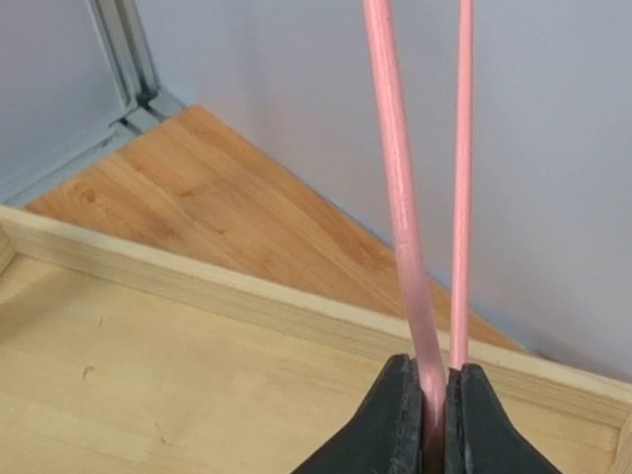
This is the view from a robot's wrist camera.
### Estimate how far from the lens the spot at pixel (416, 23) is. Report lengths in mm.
534

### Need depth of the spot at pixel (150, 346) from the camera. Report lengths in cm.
66.6

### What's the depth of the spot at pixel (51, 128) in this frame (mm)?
865

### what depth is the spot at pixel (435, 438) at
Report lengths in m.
0.103

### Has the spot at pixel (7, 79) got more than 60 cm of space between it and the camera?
yes

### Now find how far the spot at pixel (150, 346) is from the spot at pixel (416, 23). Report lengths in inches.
13.2

